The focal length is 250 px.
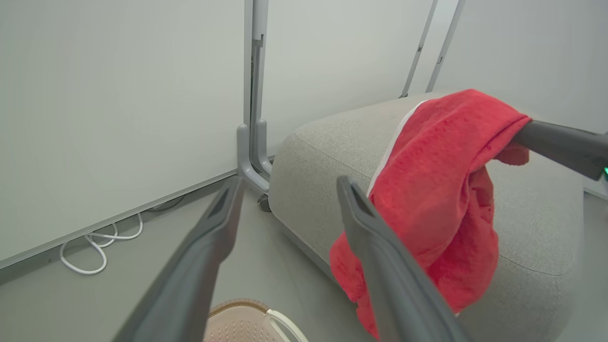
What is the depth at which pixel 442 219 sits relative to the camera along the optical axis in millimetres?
168

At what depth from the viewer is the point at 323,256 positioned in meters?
0.539

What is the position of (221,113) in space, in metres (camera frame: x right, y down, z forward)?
(-0.239, -0.169, 0.713)

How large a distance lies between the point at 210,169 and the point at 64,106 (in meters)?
0.386

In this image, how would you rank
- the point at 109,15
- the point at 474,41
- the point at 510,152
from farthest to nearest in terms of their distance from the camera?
the point at 474,41 → the point at 109,15 → the point at 510,152

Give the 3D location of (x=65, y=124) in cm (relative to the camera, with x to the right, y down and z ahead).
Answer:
(-47.1, -9.2, 45.9)

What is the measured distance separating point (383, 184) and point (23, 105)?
0.610 metres

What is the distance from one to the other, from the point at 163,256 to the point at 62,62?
47.6cm

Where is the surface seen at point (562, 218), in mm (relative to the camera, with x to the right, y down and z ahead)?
(401, 73, 376)

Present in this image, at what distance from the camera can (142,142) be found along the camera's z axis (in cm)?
58.6

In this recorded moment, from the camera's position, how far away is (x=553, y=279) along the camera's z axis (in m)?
0.302

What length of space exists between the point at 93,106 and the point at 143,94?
0.321 ft

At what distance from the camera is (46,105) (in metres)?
0.425

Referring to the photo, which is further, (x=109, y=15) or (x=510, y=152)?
(x=109, y=15)

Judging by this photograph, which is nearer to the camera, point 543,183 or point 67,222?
point 543,183

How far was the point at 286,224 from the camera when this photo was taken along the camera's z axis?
0.613m

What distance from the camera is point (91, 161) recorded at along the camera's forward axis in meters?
0.523

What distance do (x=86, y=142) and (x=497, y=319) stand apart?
777 mm

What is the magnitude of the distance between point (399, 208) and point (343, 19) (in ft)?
2.949

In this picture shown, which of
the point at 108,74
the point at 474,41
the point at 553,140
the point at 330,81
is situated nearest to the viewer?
the point at 553,140

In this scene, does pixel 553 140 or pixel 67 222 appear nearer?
pixel 553 140

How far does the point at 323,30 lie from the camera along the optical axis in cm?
83.5

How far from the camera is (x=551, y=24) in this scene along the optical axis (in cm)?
94.1
